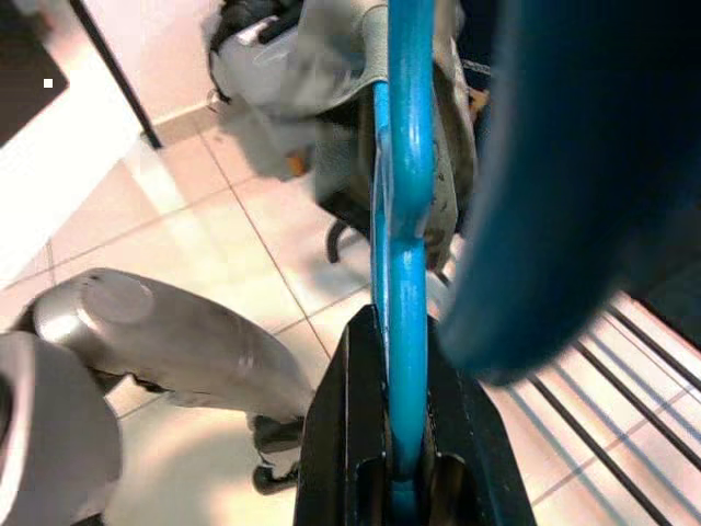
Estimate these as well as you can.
Which is closest to the camera between the spot at pixel column 267, row 370 and the spot at pixel column 562, row 146?
the spot at pixel column 562, row 146
What's the length of the vector from the spot at pixel column 562, row 146 to the spot at pixel column 518, row 396?
89.8 centimeters
Which would the camera see as farther away: the spot at pixel column 581, row 54 or the spot at pixel column 274, row 396?
the spot at pixel column 274, row 396
Is the spot at pixel column 229, row 193 nearer the camera than the spot at pixel column 518, row 396 is? (yes/no)
no
From this vantage point, how far off is the spot at pixel column 232, row 180?
140.5 centimeters
If you stretched a string from the spot at pixel column 581, row 54 straight to the spot at pixel column 232, row 180, how long would it be?
141.9 centimeters
